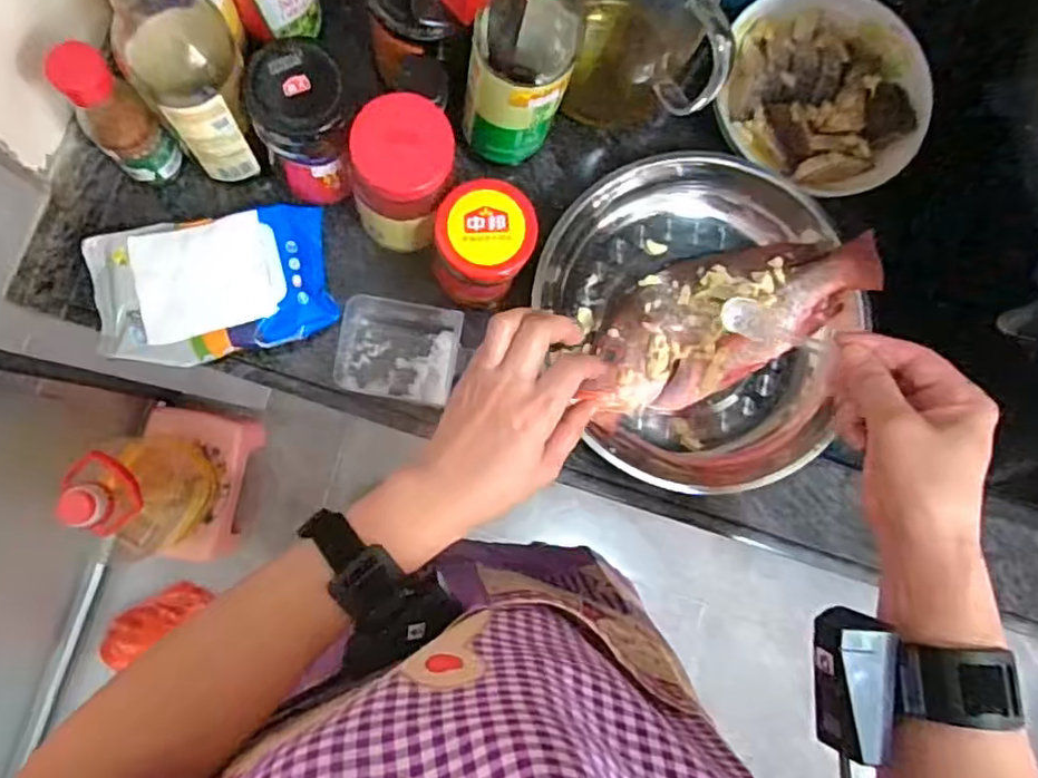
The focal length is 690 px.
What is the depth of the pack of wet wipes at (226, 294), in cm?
51.3
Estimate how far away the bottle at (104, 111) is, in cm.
46.5
